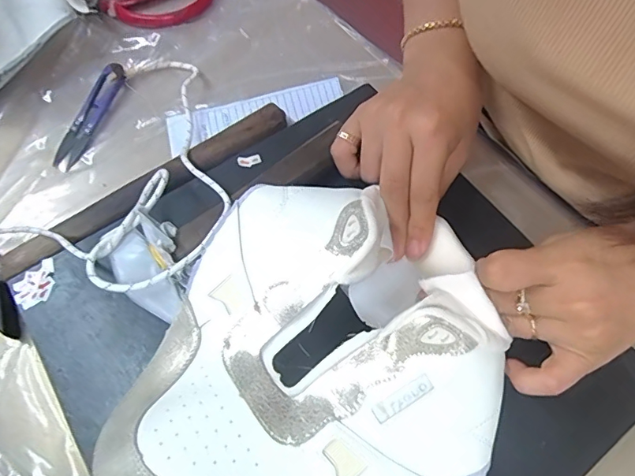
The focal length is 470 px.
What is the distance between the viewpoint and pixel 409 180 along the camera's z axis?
11.51 inches

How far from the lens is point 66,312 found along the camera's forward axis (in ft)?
1.05

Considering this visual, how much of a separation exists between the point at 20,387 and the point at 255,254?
179mm

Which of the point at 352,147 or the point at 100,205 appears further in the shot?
the point at 100,205

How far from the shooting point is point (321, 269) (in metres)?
0.26

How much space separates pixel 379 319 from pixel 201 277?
11.2 centimetres

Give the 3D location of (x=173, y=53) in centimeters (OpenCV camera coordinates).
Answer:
(-12.6, -16.4, 43.4)

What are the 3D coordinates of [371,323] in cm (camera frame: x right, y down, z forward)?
(3.5, 5.4, 29.5)

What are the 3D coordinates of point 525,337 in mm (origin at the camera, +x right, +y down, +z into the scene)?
(119, 57, 262)

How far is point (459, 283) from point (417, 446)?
8.9 centimetres

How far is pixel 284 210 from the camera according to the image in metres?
0.29

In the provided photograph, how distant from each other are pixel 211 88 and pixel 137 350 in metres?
0.23

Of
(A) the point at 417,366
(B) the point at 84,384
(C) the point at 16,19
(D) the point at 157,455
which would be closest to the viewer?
(D) the point at 157,455

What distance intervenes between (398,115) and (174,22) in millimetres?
271

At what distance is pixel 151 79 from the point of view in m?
0.43

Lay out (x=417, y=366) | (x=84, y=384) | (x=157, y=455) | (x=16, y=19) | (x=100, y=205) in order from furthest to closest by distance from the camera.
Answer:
(x=16, y=19), (x=100, y=205), (x=84, y=384), (x=417, y=366), (x=157, y=455)

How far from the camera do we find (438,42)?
331mm

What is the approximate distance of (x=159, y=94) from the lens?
1.378 feet

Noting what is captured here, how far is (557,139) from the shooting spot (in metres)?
0.30

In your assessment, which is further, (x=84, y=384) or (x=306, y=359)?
(x=84, y=384)

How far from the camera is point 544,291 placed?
0.24 metres

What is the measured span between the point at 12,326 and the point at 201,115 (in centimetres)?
20.7

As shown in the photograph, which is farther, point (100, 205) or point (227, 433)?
point (100, 205)
